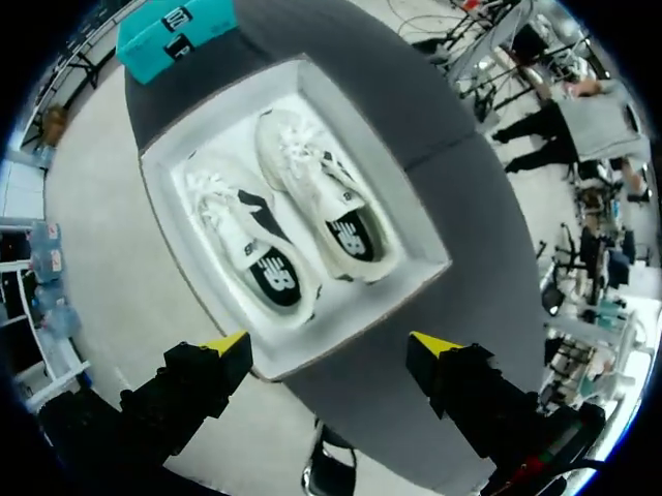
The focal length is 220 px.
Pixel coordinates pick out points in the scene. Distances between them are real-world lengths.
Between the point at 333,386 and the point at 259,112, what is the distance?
0.519 m

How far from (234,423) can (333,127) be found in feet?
5.932

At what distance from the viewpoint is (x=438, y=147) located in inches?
14.44

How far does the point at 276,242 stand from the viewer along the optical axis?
0.246 meters

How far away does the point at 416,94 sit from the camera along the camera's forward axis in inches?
14.08

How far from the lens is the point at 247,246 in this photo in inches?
9.68

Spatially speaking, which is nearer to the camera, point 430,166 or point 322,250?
point 322,250

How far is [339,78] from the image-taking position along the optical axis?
0.331 metres

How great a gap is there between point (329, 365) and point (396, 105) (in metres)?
0.512

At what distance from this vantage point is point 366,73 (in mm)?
339

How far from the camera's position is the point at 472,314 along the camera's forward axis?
39.2 centimetres

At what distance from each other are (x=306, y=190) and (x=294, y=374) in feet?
1.015

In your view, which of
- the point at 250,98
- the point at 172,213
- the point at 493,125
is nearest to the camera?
the point at 172,213

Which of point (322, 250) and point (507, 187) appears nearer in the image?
point (322, 250)

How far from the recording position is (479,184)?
0.385m

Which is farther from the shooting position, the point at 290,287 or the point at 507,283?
the point at 507,283

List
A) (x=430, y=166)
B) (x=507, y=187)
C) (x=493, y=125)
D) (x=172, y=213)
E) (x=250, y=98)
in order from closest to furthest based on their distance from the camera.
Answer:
(x=172, y=213)
(x=250, y=98)
(x=430, y=166)
(x=507, y=187)
(x=493, y=125)

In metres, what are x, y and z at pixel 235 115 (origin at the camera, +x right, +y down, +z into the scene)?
(-0.165, -0.239, 0.295)

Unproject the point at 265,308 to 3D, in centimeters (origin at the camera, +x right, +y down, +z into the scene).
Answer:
(-8.0, 6.6, 25.0)

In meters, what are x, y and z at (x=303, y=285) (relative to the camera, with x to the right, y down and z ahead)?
(-0.032, 0.038, 0.254)

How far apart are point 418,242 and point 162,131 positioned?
42.0cm

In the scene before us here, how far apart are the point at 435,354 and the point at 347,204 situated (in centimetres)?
19.1

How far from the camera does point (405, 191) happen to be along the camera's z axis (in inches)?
10.42
